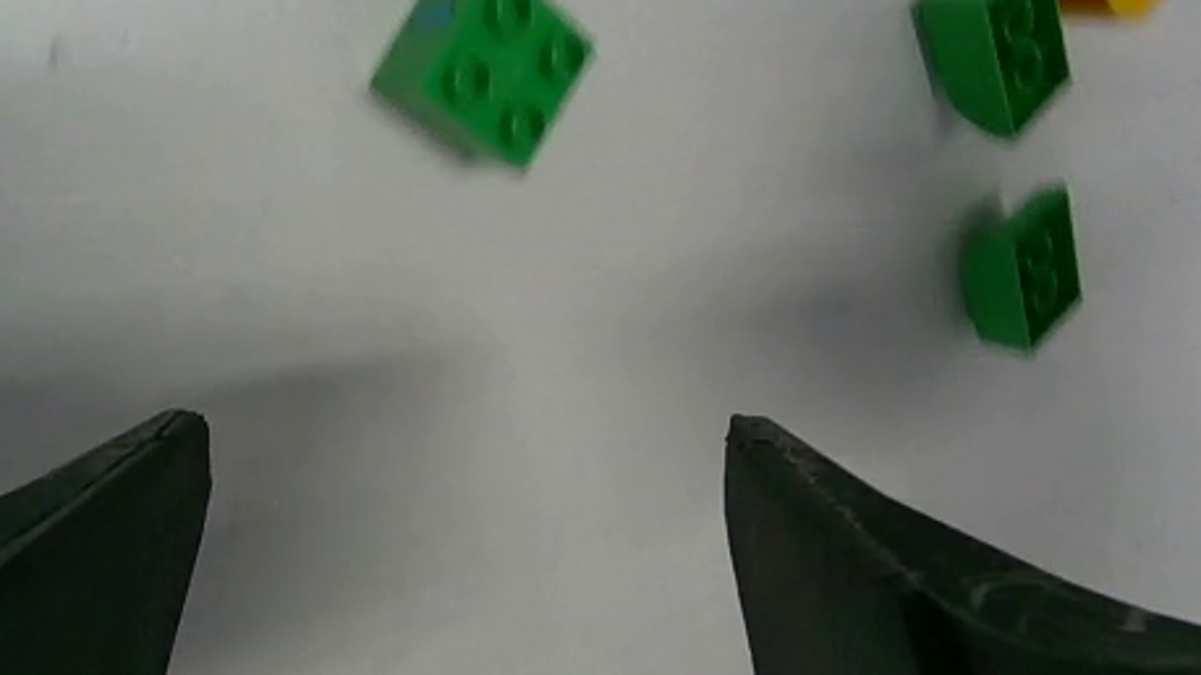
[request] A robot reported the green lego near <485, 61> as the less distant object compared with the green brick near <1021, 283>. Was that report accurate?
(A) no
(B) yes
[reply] (B) yes
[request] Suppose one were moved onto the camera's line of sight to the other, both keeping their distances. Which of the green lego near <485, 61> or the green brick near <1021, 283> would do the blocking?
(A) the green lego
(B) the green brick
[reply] (A) the green lego
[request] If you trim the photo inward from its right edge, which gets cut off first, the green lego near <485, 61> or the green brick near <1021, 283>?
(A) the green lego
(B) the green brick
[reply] (B) the green brick
